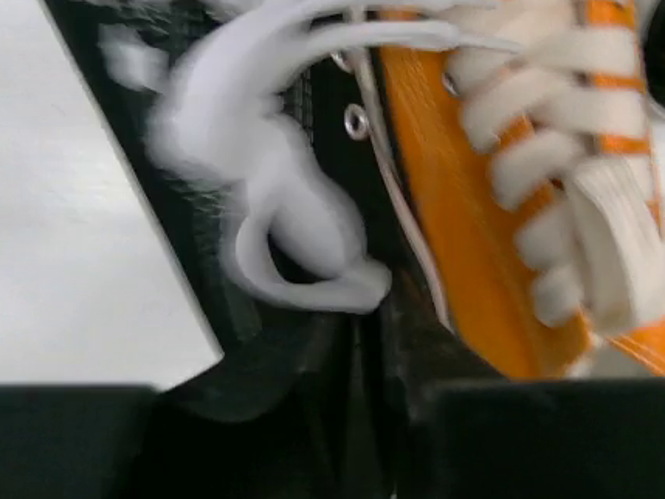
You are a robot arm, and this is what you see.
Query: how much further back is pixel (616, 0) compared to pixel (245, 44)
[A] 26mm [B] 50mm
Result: [A]
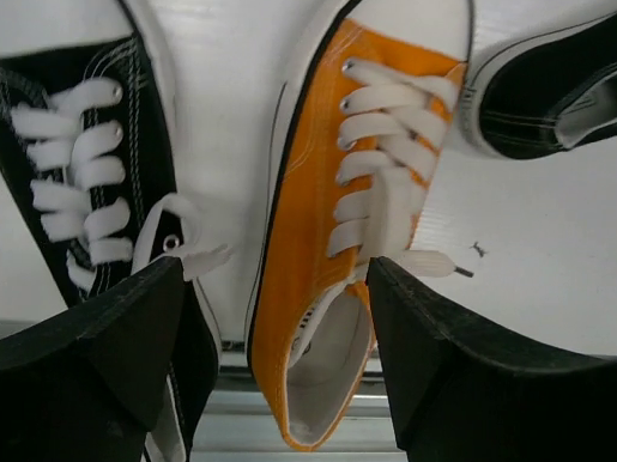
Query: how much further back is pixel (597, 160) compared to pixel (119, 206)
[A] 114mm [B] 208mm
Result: [A]
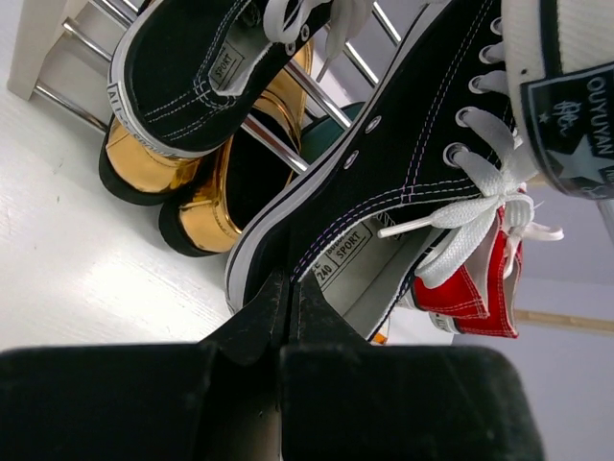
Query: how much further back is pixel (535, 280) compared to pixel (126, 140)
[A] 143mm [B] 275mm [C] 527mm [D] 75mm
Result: [C]
